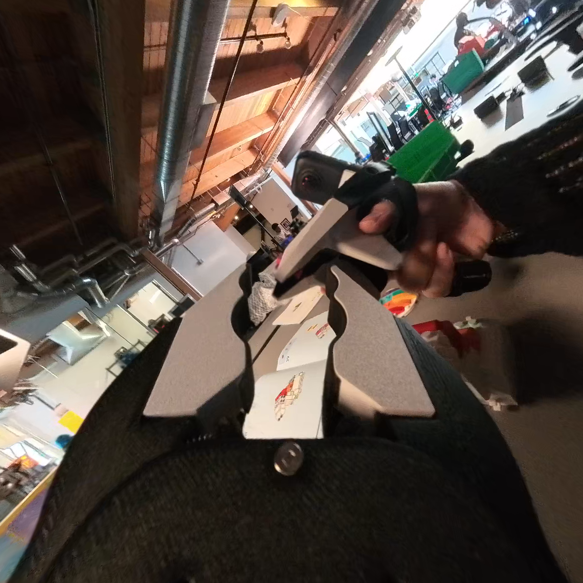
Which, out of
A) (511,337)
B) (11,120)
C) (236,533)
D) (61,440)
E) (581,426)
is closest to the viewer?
(236,533)

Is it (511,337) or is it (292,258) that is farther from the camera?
(511,337)

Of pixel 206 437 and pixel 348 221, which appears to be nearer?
pixel 206 437

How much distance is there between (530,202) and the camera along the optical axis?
173 mm

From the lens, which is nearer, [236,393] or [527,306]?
[236,393]

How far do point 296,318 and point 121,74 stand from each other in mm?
2946

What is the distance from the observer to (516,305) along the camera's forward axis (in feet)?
0.575

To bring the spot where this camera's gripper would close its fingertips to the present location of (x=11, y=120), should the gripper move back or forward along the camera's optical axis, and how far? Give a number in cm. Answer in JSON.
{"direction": "forward", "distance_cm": 217.5}

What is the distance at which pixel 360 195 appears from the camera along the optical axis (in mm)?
156

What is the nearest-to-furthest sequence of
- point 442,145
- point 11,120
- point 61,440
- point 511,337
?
point 511,337, point 442,145, point 11,120, point 61,440

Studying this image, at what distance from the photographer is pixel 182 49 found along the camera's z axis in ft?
7.044

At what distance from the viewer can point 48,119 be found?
253.6 cm

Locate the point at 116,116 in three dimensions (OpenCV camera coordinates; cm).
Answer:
(-181.6, -181.6, 253.7)

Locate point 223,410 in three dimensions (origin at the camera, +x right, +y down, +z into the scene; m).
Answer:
(-0.018, 0.033, 0.067)

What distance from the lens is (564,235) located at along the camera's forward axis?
0.167 m

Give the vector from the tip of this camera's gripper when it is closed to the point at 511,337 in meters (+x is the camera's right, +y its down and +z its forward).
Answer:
(0.143, 0.045, 0.007)

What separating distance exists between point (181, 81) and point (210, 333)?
3.250 m

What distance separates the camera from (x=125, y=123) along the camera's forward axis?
256.2 cm

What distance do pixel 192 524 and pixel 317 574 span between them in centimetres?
2.1

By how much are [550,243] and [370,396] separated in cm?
20.6

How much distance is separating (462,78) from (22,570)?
14.296ft

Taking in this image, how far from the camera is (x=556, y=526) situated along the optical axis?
0.309ft

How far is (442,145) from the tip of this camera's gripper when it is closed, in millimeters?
565

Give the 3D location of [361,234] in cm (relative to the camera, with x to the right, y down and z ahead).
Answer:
(4.4, -3.6, 15.3)

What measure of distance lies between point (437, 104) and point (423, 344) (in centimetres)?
603.0

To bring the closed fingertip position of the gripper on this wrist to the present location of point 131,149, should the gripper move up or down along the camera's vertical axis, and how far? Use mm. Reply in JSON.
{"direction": "up", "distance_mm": 1674}

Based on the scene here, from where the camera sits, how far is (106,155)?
3.119m
